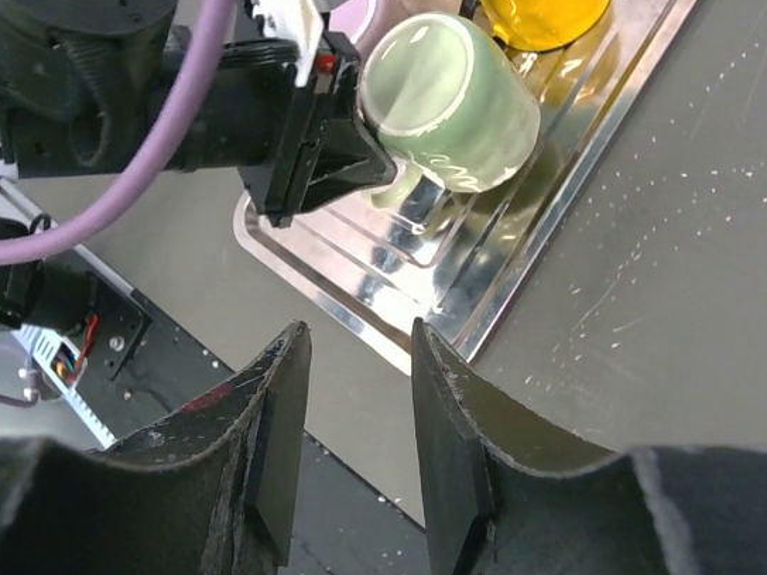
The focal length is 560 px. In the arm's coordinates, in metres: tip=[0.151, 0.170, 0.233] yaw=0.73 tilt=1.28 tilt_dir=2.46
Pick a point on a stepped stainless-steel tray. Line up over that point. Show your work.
Stepped stainless-steel tray: at (445, 259)
Spot straight below the gripper: (539, 408)
Error right in the picture ≈ -0.055 m
Error up in the picture ≈ 0.105 m
Picture right, in the arm's axes = (cos(yaw), sin(yaw)) = (cos(0.73), sin(0.73)) = (0.745, 0.667)
Picture up, in the arm's axes = (-sin(yaw), cos(yaw)) = (-0.667, 0.745)
Move = error right * picture right + error up * picture up = -0.055 * (0.745, 0.667) + 0.105 * (-0.667, 0.745) = (-0.111, 0.042) m
Goal = tip + move = (0.151, 0.170) + (-0.111, 0.042) = (0.040, 0.212) m
Distance to move = sqrt((-0.111)^2 + 0.042^2) = 0.119 m
Lined up to begin with (within 0.02 m)? 0.119 >= 0.02, so no
